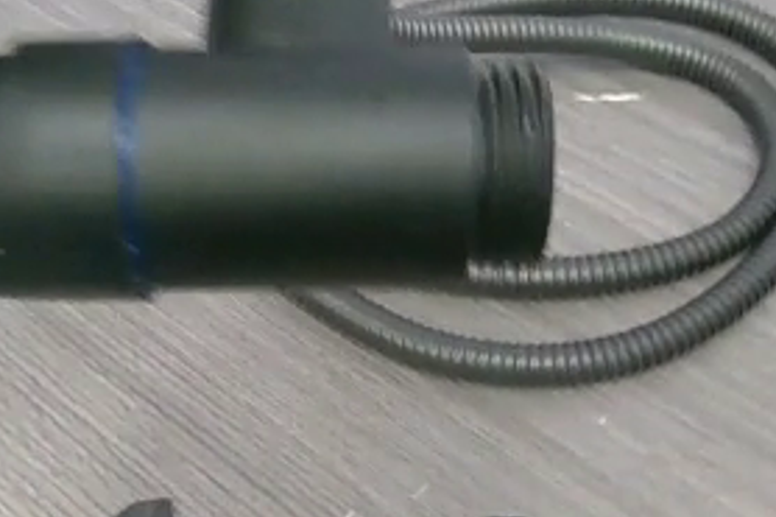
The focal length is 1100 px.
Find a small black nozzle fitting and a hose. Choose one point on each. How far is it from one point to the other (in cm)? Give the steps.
Small black nozzle fitting: pixel (51, 166), depth ≈ 9.5 cm
Hose: pixel (771, 227), depth ≈ 37.0 cm
Difference across the image ≈ 17.6 cm
Depth difference = 37.0 − 9.5 = 27.5 cm
Straight-line distance = √(difference across the image² + depth difference²) = √(17.6² + 27.5²) = 32.6 cm
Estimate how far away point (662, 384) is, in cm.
34.5
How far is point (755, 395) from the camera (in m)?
0.342
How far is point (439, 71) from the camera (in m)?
0.097
